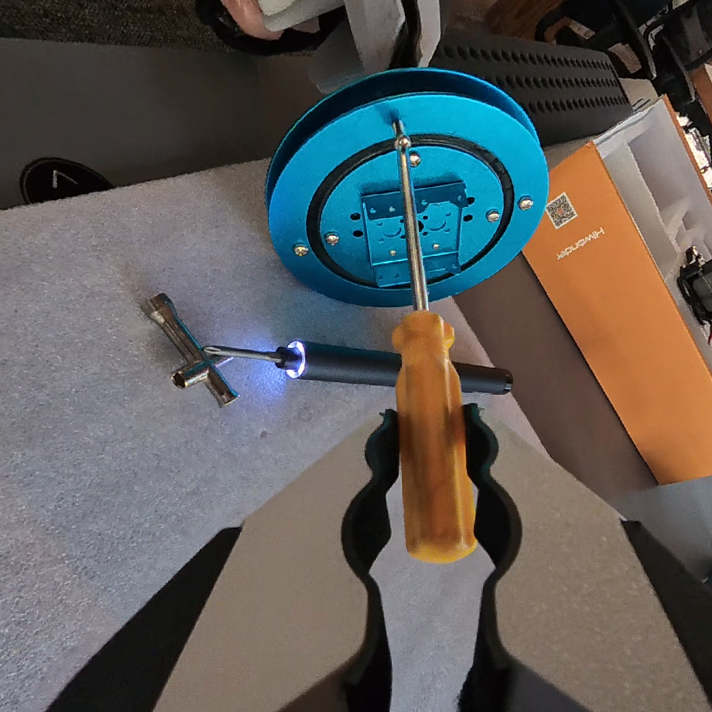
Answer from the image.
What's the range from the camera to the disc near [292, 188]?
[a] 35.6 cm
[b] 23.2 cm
b
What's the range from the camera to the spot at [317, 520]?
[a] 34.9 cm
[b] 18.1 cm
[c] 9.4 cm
c
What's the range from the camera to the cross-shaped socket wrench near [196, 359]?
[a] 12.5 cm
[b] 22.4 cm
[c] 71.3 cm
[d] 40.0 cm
b
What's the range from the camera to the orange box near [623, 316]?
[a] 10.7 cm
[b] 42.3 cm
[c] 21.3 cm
b
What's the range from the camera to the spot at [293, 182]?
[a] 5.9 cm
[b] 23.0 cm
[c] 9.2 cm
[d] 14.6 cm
b
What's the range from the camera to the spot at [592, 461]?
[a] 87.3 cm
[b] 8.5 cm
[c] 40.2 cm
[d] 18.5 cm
c
